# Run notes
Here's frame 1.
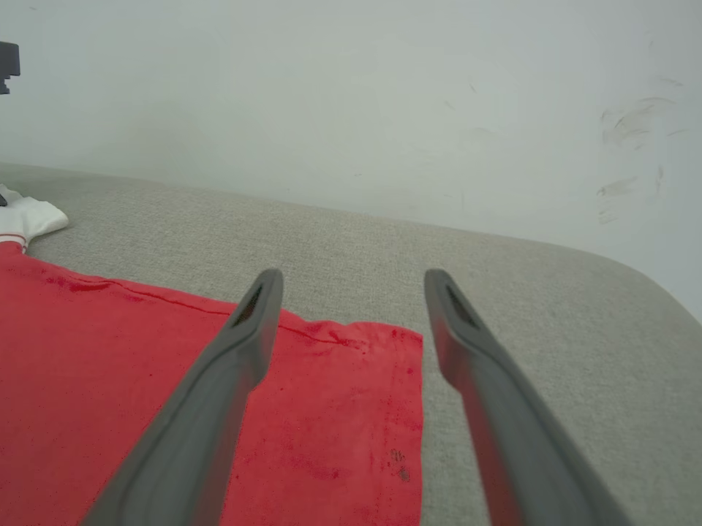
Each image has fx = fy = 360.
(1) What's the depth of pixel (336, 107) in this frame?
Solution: approximately 48.6 cm
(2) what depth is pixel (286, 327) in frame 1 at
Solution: approximately 21.3 cm
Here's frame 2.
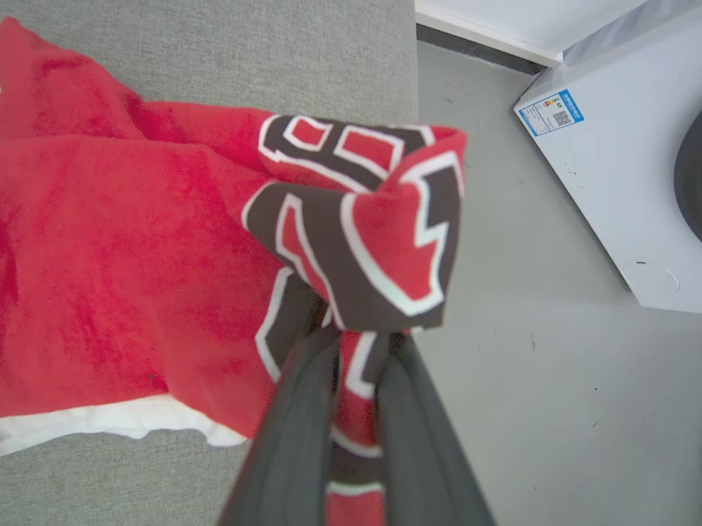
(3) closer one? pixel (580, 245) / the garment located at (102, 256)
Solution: the garment located at (102, 256)
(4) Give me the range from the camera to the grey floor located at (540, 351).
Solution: approximately 75.2 cm
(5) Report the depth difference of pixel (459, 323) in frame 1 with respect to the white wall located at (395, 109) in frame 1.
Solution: approximately -39.2 cm
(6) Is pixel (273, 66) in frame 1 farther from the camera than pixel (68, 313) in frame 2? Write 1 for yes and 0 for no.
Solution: 1
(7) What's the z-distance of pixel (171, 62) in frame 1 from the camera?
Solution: approximately 48.1 cm
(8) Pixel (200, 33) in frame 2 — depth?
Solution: approximately 17.9 cm
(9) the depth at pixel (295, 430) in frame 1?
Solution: approximately 16.8 cm
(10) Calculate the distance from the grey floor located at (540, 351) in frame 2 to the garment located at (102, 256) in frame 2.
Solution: approximately 81.4 cm
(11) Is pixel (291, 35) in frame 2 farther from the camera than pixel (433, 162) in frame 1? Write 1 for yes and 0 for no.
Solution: 0
